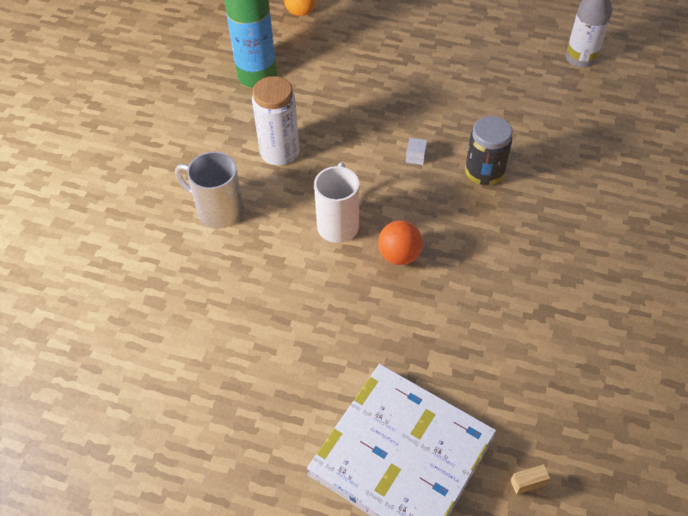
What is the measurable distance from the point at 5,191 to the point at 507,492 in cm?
95.2

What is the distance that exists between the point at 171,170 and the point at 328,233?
1.036ft

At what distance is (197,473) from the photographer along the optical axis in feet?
3.568

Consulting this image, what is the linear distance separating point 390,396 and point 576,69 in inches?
30.68

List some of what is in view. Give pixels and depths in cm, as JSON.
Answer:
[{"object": "ball", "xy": [400, 242], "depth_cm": 122.2}, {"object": "mug", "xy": [337, 212], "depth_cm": 123.7}]

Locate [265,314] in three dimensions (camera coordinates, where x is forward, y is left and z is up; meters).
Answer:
(1.227, 0.120, -0.086)

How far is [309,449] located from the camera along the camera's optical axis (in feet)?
3.623

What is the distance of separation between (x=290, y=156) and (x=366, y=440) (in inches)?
20.91

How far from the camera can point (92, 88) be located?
1.513m

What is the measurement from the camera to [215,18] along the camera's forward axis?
5.320 ft

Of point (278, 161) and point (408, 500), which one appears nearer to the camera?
point (408, 500)

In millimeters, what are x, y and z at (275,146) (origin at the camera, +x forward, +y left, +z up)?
(1351, 115, 187)

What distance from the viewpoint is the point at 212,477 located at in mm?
1084

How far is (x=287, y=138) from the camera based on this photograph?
4.404ft

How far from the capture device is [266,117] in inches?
51.05

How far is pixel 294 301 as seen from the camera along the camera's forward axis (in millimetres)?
1240

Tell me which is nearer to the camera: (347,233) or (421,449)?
(421,449)

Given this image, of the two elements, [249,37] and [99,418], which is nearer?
[99,418]
